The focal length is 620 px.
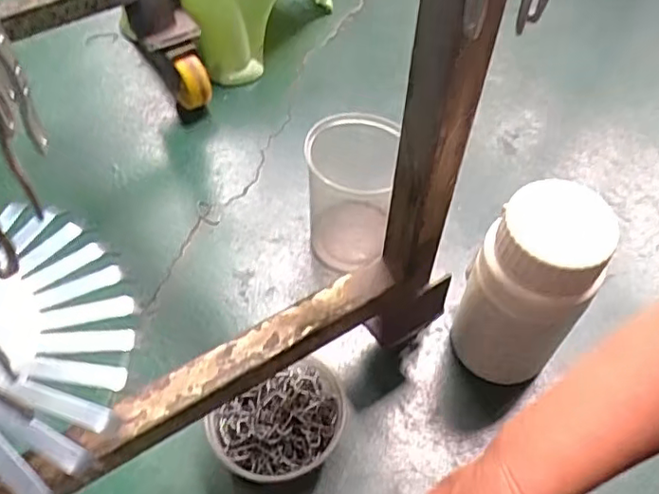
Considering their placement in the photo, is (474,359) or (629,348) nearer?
(629,348)

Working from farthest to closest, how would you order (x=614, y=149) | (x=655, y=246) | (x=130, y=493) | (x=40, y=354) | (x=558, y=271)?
(x=614, y=149) > (x=655, y=246) > (x=130, y=493) > (x=558, y=271) > (x=40, y=354)

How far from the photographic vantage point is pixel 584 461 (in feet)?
0.97

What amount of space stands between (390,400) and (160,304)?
0.810ft

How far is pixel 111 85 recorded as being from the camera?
798mm

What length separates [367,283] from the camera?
0.46 meters

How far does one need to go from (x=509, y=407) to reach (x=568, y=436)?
0.980 feet

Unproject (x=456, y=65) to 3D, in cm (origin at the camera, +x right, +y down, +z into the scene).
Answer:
(6.1, -8.6, 29.7)

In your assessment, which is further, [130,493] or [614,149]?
[614,149]

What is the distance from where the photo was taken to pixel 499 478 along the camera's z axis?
317 mm

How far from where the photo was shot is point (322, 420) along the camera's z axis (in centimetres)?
51.5

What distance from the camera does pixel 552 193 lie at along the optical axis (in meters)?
0.47

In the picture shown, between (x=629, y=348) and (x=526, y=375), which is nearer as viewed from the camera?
(x=629, y=348)

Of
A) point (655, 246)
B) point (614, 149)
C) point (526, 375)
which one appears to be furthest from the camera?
point (614, 149)

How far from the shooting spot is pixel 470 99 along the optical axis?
0.32m

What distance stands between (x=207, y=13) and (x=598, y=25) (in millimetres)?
641

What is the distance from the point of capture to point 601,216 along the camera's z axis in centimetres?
45.6

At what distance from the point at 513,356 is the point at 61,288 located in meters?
0.39

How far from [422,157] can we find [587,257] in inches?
6.24

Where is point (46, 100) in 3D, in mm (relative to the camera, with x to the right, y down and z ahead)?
(-333, -173, 748)

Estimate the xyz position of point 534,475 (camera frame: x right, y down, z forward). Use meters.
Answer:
(0.103, 0.115, 0.303)

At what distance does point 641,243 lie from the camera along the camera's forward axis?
69.2 centimetres

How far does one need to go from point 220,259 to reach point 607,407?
44.8 cm
